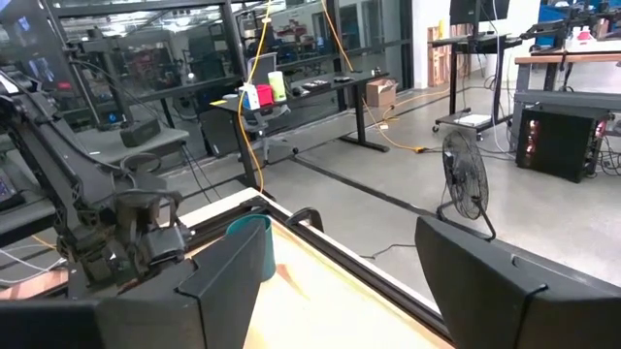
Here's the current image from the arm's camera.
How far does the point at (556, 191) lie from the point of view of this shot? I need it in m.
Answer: 2.19 meters
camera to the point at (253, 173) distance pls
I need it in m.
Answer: 2.79 meters
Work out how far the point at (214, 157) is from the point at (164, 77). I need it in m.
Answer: 1.07 meters
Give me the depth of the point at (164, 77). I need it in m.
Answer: 3.59 meters
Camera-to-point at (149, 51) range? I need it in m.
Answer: 3.45 meters
